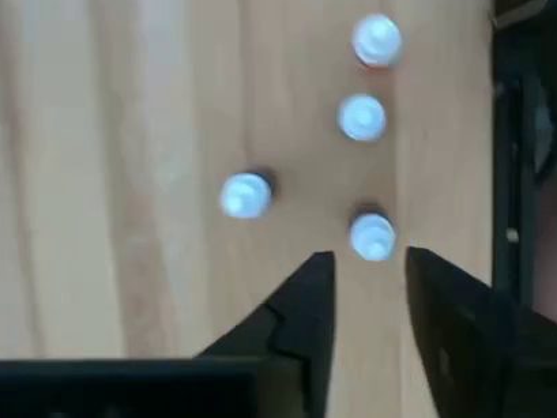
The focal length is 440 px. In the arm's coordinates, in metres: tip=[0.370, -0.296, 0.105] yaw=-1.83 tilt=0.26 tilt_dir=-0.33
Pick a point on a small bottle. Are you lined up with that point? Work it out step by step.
Small bottle: pixel (375, 33)
Where the gripper would land: (344, 205)
Offset right in the image ~ 0.008 m
Offset up in the image ~ 0.069 m
Image right, in the arm's axes = (cos(yaw), sin(yaw)) = (cos(-1.83), sin(-1.83)) = (-0.256, -0.967)
Image up, in the arm's axes = (-sin(yaw), cos(yaw)) = (0.967, -0.256)
Move = offset right * image right + offset up * image up = 0.008 * (-0.256, -0.967) + 0.069 * (0.967, -0.256) = (0.065, -0.025) m
Goal = tip + move = (0.370, -0.296) + (0.065, -0.025) = (0.435, -0.321) m
Distance to move = sqrt(0.065**2 + (-0.025)**2) = 0.070 m
Lined up (within 0.02 m)? 0.070 >= 0.02, so no
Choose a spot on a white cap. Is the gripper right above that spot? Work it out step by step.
White cap: pixel (372, 233)
Where the gripper would land: (344, 205)
Offset right in the image ~ 0.009 m
Offset up in the image ~ -0.005 m
Image right, in the arm's axes = (cos(yaw), sin(yaw)) = (cos(-1.83), sin(-1.83)) = (-0.256, -0.967)
Image up, in the arm's axes = (-sin(yaw), cos(yaw)) = (0.967, -0.256)
Move = offset right * image right + offset up * image up = 0.009 * (-0.256, -0.967) + (-0.005) * (0.967, -0.256) = (-0.007, -0.007) m
Goal = tip + move = (0.370, -0.296) + (-0.007, -0.007) = (0.363, -0.303) m
Distance to move = sqrt((-0.007)**2 + (-0.007)**2) = 0.010 m
Lined up (within 0.02 m)? 0.010 < 0.02, so yes
